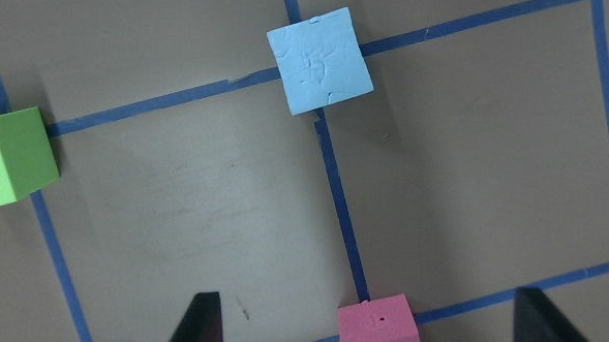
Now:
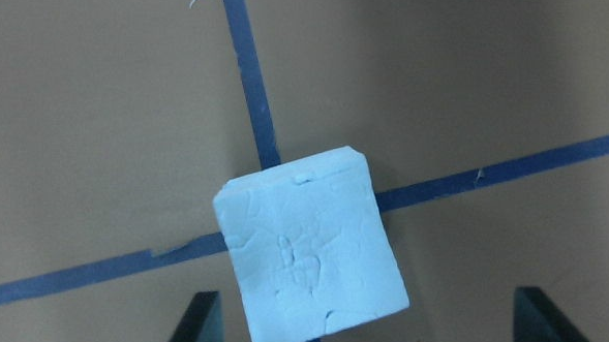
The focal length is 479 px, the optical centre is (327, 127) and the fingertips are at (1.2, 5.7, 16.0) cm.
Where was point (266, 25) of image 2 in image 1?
out of view
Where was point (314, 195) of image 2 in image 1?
[320, 29]
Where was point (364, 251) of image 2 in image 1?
[348, 60]
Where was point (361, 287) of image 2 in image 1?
[346, 80]
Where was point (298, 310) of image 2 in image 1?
[313, 91]
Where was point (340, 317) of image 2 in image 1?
[336, 95]
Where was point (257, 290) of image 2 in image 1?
[291, 80]
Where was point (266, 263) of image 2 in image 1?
[296, 65]
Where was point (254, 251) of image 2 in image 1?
[289, 59]
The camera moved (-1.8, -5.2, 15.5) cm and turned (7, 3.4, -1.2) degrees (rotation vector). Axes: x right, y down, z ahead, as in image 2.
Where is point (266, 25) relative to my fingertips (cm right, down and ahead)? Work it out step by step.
Same point in image 1: out of view, so can't triangulate
Estimated depth ≈ 23.0 cm
Right of the camera = (x − centre x) × depth ÷ focal length = (266 − 327) × 23.0 ÷ 479 = -2.9 cm
Down from the camera = (y − centre y) × depth ÷ focal length = (25 − 127) × 23.0 ÷ 479 = -4.9 cm
From the fingertips = (right, down, depth) − fingertips = (-2.9, -4.9, 23.0) − (1.2, 5.7, 16.0) = (-4.1, -10.6, 7.0) cm
If I closed now, would that point be between the fingertips? no
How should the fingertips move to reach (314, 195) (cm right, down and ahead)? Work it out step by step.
Same point in image 1: (320, 29)
Lens distortion: small
Corrected for the turn = (320, 29) rotated by (-7, -3.4, 1.2) degrees = (293, 88)
Parallax in y = 88 − 195 = -107 px
Pixels from centre = 88 − 127 = -39 px
Depth = (focal length × move down − pixels from centre × move ahead) ÷ parallax = (479 × (-5.2) − (-39) × 15.5) ÷ (-107) = (-2490.8 − (-604.5)) ÷ (-107) = -1886.3 ÷ (-107) = 17.6 cm
Right of the camera = (x − centre x) × depth ÷ focal length = (314 − 327) × 17.6 ÷ 479 = -0.5 cm
Down from the camera = (y − centre y) × depth ÷ focal length = (195 − 127) × 17.6 ÷ 479 = 2.5 cm
From the fingertips = (right, down, depth) − fingertips = (-0.5, 2.5, 17.6) − (1.2, 5.7, 16.0) = (-1.7, -3.2, 1.6) cm
If I closed now, would that point be between the fingertips? no
